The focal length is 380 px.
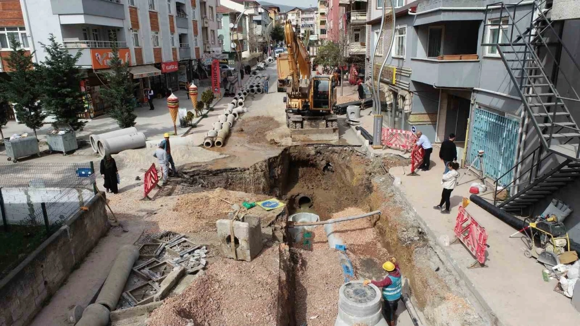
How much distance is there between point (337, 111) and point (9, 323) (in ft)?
73.9

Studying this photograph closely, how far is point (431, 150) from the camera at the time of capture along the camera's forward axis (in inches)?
550

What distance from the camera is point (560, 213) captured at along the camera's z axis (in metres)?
8.98

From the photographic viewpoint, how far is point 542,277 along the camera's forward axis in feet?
25.2

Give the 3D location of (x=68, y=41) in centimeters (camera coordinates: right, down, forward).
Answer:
(-1370, -753, 2322)

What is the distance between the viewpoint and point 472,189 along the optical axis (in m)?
11.3

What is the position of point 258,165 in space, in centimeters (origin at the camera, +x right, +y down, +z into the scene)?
(-131, 9, 1585)

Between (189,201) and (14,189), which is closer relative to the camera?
(14,189)

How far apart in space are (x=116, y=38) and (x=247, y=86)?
13.6 m

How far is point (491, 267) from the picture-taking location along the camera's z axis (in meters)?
8.09

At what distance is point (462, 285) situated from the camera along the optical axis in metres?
7.84

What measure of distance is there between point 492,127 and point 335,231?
20.5 ft

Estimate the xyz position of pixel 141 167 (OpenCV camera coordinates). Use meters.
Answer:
(-6.22, 0.18, 15.72)

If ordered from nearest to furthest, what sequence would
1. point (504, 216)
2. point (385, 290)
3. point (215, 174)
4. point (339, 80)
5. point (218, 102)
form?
point (385, 290)
point (504, 216)
point (215, 174)
point (218, 102)
point (339, 80)

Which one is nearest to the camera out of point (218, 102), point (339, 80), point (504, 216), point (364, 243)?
point (504, 216)

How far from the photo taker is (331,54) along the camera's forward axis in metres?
39.4

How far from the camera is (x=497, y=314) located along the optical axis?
6730 mm

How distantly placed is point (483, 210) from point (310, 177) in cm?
893

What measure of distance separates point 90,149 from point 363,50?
2661 cm

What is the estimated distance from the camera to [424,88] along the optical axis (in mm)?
17219

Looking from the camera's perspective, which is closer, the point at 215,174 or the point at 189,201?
the point at 189,201

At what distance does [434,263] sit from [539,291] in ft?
7.25

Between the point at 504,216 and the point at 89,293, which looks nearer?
the point at 89,293
